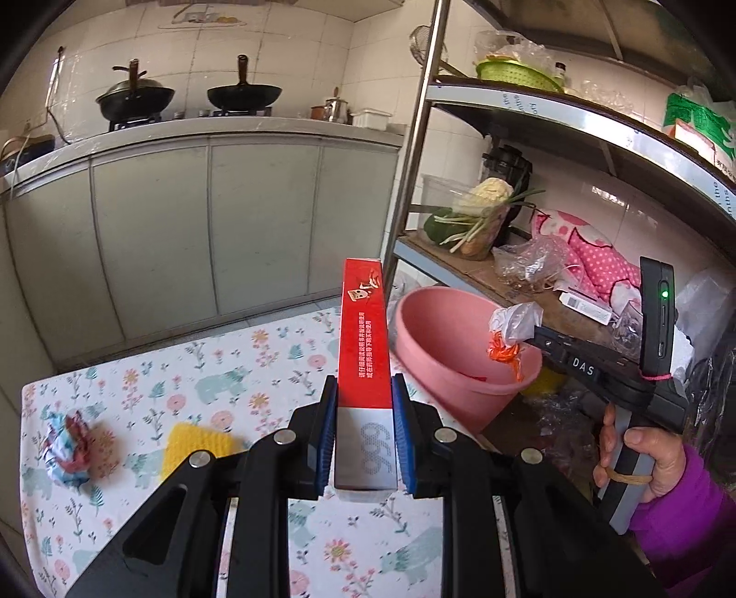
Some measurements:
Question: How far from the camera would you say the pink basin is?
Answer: about 48 centimetres

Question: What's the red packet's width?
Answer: about 2 centimetres

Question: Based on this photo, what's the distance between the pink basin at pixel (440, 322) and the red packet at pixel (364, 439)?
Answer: about 41 centimetres

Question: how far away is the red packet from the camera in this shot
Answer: about 10 centimetres

